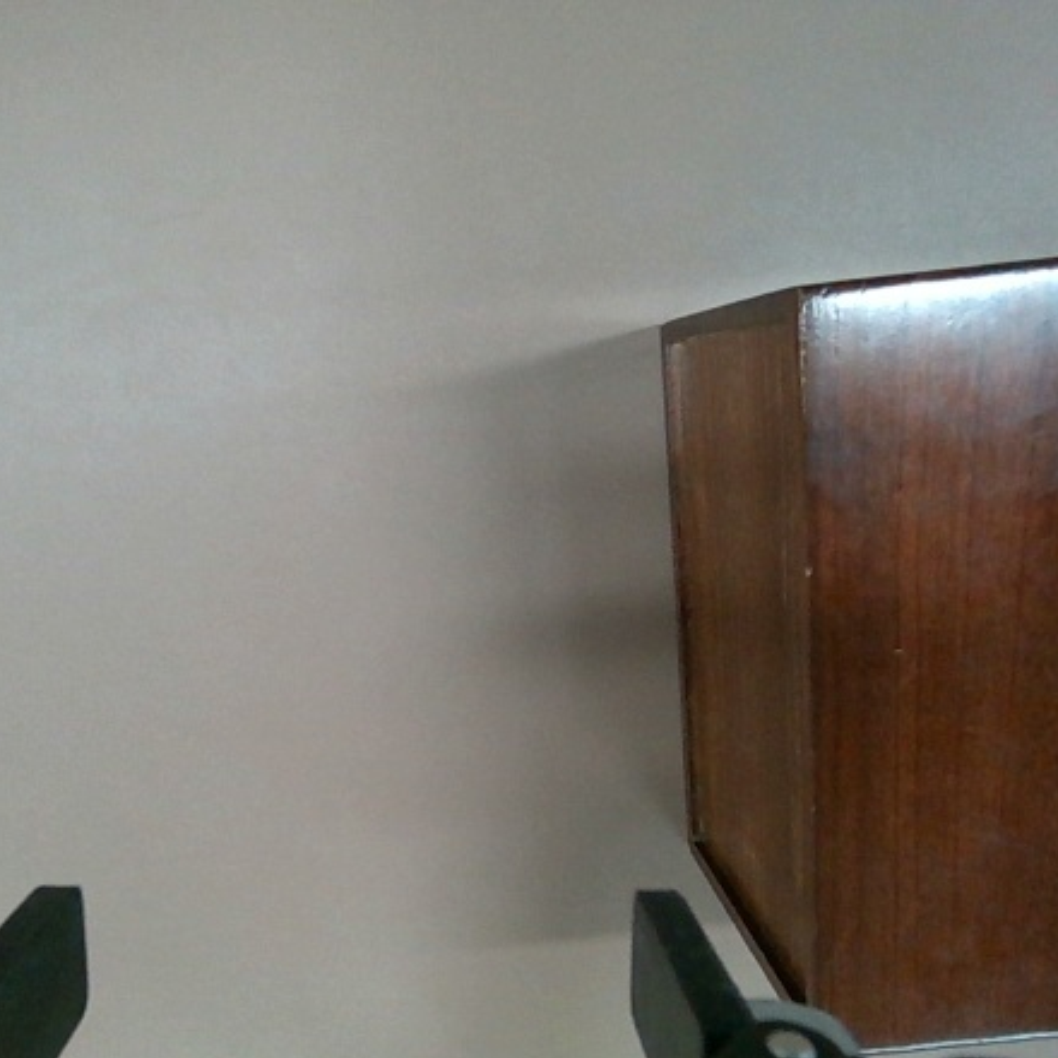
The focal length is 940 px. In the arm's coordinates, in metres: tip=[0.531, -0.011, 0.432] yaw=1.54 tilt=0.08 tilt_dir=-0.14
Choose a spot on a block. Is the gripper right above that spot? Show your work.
Block: at (924, 467)
Spot straight below the gripper: (406, 572)
Gap right in the image ~ 0.215 m
Gap up in the image ~ 0.072 m
Image right, in the arm's axes = (cos(yaw), sin(yaw)) = (cos(1.54), sin(1.54)) = (0.031, 1.000)
Image up, in the arm's axes = (-sin(yaw), cos(yaw)) = (-1.000, 0.031)
Move = gap right * image right + gap up * image up = 0.215 * (0.031, 1.000) + 0.072 * (-1.000, 0.031) = (-0.065, 0.217) m
New position = tip + move = (0.531, -0.011) + (-0.065, 0.217) = (0.466, 0.206) m
Distance to move = sqrt((-0.065)**2 + 0.217**2) = 0.227 m
Lined up (within 0.02 m)? 0.227 >= 0.02, so no
